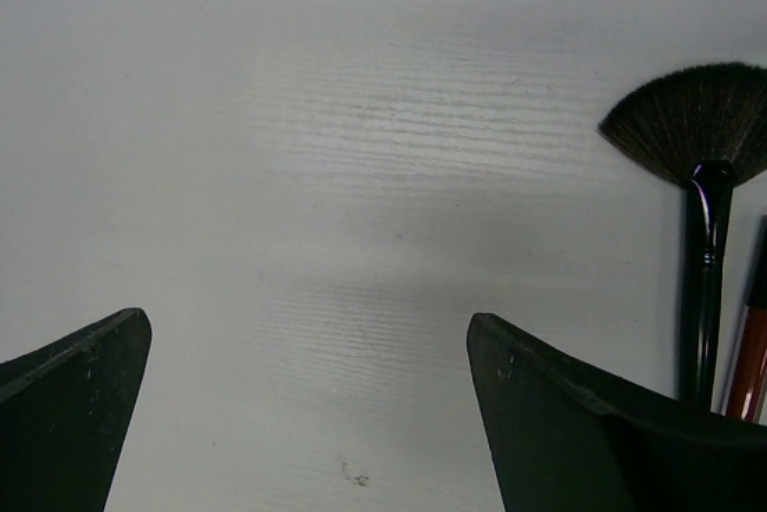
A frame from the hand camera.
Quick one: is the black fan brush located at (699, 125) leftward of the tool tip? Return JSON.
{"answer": false}

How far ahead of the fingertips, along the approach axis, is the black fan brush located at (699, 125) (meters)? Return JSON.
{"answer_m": 0.10}

